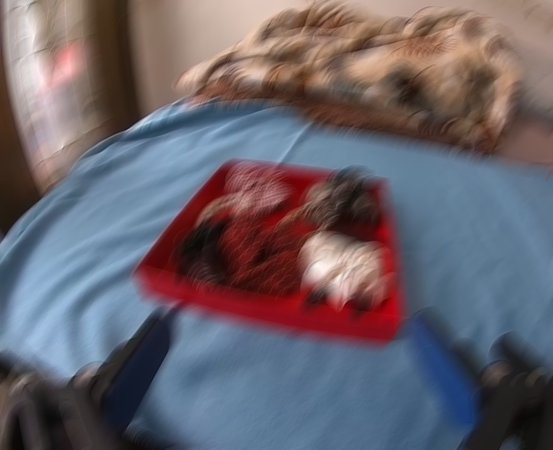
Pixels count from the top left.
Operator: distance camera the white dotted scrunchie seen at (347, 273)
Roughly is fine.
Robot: approx. 220 millimetres
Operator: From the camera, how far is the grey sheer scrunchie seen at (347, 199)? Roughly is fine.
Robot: approx. 314 millimetres
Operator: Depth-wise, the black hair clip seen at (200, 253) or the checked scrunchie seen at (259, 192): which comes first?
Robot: the black hair clip
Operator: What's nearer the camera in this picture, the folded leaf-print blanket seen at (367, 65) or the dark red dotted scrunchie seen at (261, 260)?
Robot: the dark red dotted scrunchie
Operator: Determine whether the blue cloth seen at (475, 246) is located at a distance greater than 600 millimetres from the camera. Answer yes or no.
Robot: no
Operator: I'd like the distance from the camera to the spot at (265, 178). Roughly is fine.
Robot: approx. 370 millimetres
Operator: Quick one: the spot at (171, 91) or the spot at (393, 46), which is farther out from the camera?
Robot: the spot at (171, 91)
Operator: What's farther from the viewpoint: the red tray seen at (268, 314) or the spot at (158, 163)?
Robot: the spot at (158, 163)
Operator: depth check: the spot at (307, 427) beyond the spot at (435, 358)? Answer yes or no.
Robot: yes
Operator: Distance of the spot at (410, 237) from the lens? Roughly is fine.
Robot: approx. 327 millimetres
